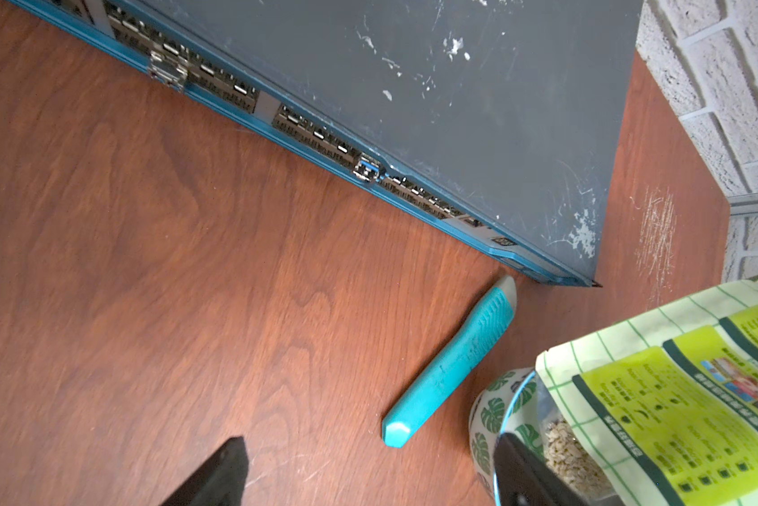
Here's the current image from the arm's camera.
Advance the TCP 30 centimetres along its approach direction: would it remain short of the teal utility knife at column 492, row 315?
no
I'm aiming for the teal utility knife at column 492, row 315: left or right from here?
right
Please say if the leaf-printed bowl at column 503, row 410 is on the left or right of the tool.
right
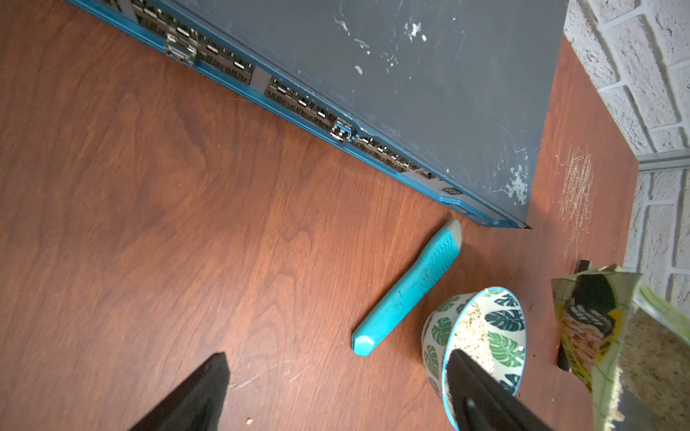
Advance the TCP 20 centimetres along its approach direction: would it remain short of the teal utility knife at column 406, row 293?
no
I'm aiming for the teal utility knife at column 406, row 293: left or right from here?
right
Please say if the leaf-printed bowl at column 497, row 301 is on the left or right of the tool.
right
